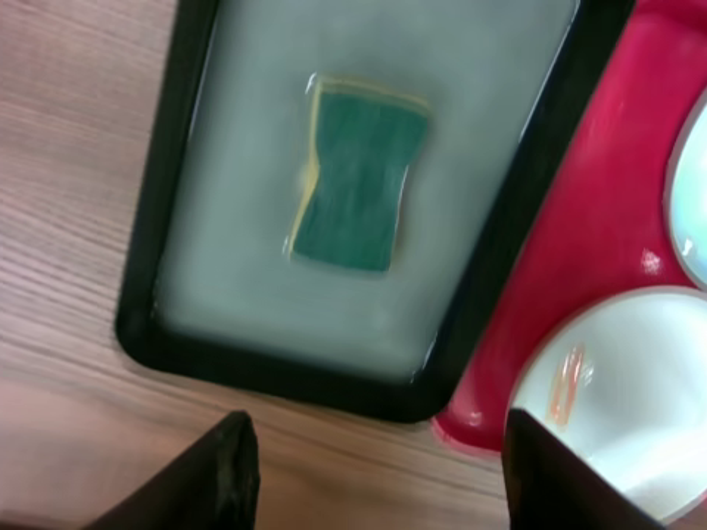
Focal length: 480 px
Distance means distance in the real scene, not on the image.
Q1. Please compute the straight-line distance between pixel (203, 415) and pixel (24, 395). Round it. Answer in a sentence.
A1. Pixel (203, 415) and pixel (24, 395) are 11 centimetres apart.

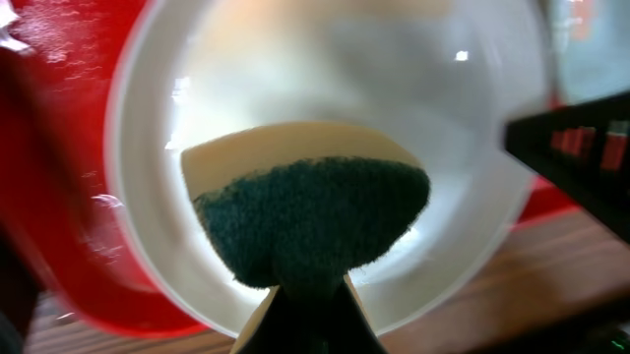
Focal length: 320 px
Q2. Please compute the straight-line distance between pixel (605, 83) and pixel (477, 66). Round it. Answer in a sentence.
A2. Pixel (605, 83) and pixel (477, 66) are 10 centimetres apart.

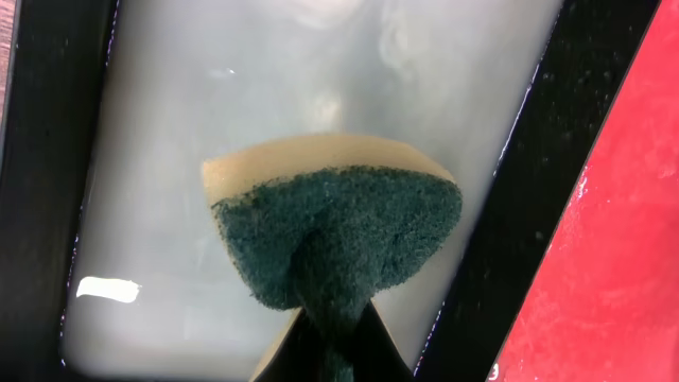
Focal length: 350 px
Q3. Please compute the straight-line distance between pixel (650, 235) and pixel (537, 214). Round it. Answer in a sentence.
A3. Pixel (650, 235) and pixel (537, 214) are 13 centimetres apart.

